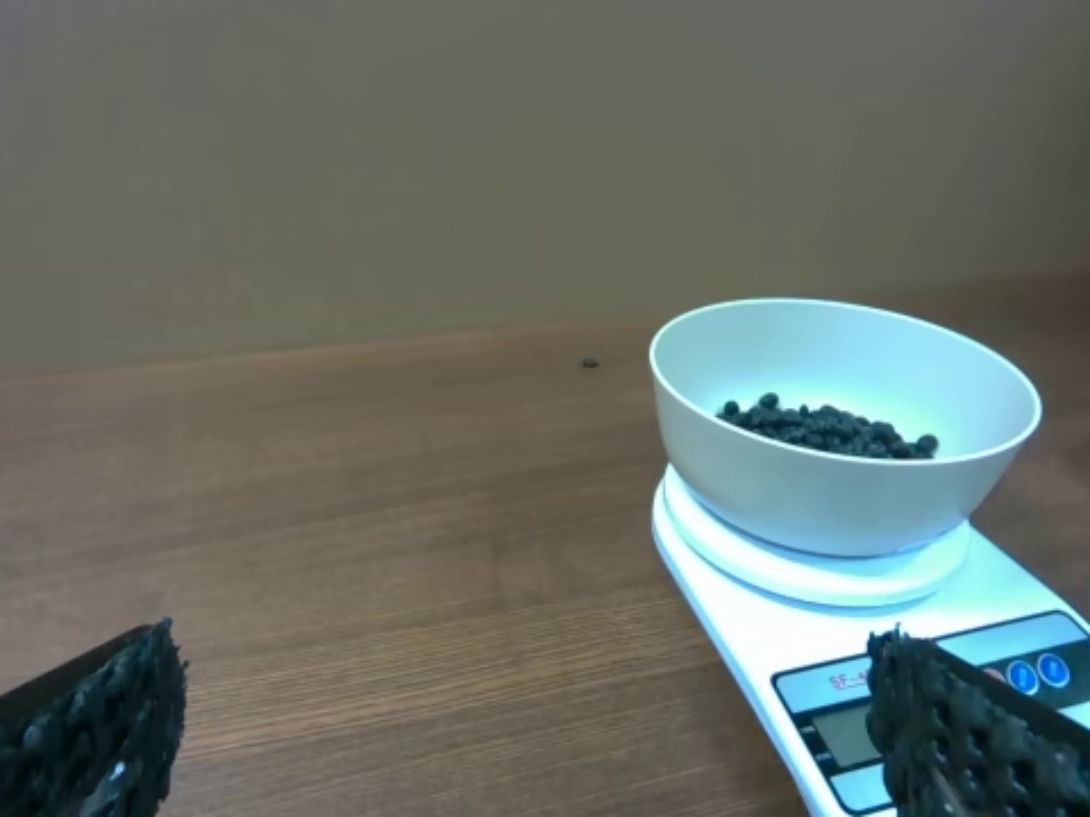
narrower than 19 cm, the white bowl near x=845, y=355? Return a boolean.
Answer: True
Which is closer: the scale near x=791, y=604, the white bowl near x=845, y=355?
Answer: The scale
